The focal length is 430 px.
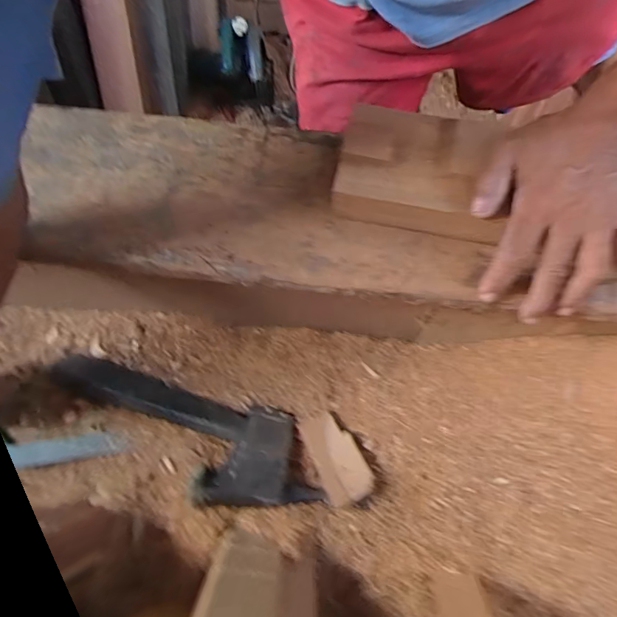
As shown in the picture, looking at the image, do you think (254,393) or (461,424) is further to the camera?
(254,393)

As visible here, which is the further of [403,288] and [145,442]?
[145,442]

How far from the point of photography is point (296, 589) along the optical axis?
0.41m

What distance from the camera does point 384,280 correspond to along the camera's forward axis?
383mm

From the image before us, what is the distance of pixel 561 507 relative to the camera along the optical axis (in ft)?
1.38

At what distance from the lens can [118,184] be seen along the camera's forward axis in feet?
1.41

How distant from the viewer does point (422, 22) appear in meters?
0.48

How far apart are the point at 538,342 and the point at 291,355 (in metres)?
0.29

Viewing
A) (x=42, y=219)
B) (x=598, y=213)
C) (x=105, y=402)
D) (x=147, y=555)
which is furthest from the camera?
(x=105, y=402)

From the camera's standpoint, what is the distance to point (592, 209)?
1.092 feet

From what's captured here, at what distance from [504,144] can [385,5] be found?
241mm

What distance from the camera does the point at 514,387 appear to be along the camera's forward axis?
0.47 metres

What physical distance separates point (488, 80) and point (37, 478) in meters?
0.82

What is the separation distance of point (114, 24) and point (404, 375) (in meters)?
1.08

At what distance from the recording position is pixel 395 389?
510mm

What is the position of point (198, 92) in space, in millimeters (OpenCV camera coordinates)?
(-325, -640, 1273)

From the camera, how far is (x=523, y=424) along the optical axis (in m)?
0.46

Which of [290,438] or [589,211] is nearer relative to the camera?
[589,211]

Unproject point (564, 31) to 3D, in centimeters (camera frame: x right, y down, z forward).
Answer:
(33.6, -36.4, 56.4)

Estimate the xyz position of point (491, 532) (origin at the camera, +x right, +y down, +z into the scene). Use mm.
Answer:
(183, 224, 429)

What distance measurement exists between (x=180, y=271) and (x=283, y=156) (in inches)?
6.25

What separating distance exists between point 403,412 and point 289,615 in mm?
230

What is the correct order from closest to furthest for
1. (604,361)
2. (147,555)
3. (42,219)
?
(42,219) → (604,361) → (147,555)
